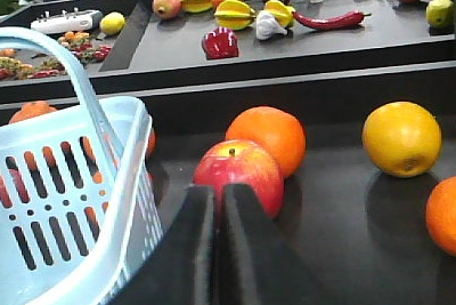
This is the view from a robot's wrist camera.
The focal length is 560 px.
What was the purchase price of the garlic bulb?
This cannot be determined from the photo.
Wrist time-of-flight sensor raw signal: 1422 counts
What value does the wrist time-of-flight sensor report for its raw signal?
1422 counts
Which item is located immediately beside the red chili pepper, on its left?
A white garlic bulb is located immediately to the left of the red chili pepper.
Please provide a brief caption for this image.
Gripper approaching fruit on a dark surface
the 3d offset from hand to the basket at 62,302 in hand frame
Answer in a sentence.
The end effector reaches the basket at 62,302 with its fingertips after moving 0.072 m to the left, 0.120 m down and 0.116 m forward.
